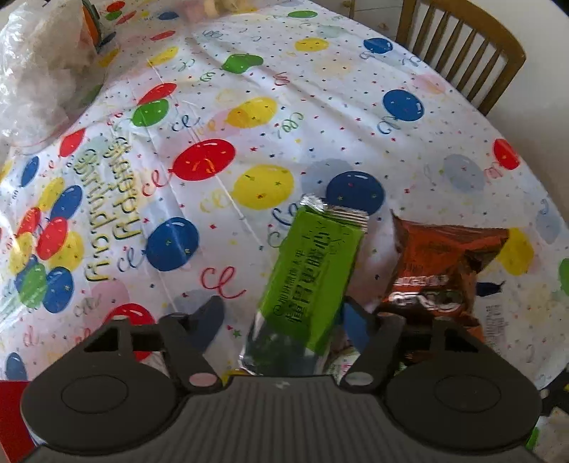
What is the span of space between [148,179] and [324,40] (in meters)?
0.274

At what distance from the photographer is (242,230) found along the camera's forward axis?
0.595 feet

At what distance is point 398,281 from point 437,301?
0.023 meters

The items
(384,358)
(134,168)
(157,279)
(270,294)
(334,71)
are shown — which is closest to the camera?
(384,358)

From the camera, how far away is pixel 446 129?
0.702ft

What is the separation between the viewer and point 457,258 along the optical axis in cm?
10.8

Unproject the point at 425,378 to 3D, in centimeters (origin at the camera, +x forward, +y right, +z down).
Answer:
(5.5, 3.7, 3.6)

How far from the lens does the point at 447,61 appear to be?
24.45 inches

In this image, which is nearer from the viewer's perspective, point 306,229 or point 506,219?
point 306,229

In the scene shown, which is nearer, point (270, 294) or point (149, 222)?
point (270, 294)

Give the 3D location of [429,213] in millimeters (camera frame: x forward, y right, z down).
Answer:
(182, 113, -18)

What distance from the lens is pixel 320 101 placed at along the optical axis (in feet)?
0.736

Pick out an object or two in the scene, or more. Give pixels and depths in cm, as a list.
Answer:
- green snack packet [313, 270]: 14.0 cm
- wooden chair [462, 53]: 55.6 cm
- orange-brown crinkled bag [437, 270]: 11.1 cm
- balloon-print tablecloth [248, 71]: 24.5 cm

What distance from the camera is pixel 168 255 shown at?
177 millimetres

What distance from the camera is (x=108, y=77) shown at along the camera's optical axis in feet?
0.882

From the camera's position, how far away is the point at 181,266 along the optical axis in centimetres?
17.4

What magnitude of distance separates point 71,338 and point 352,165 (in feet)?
0.887

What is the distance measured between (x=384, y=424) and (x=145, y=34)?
54.0 centimetres
